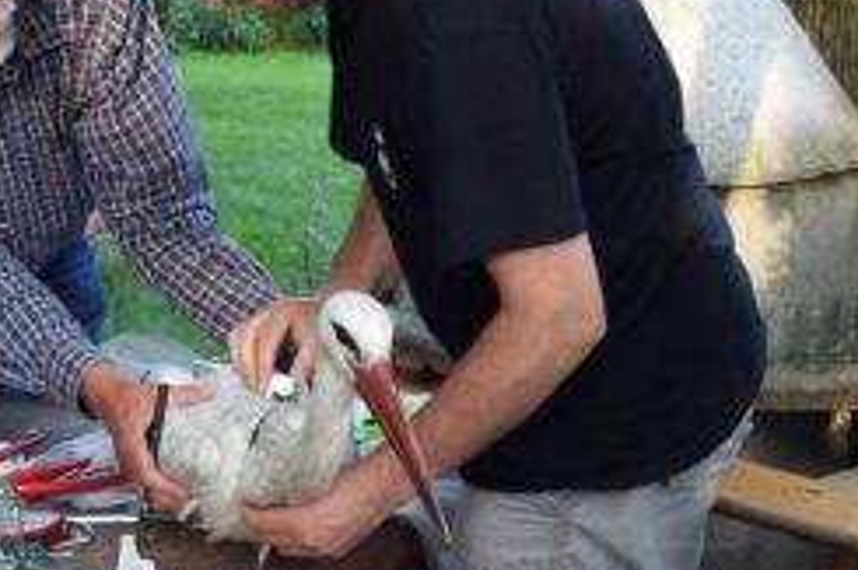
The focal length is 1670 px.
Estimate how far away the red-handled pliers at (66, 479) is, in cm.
234.4
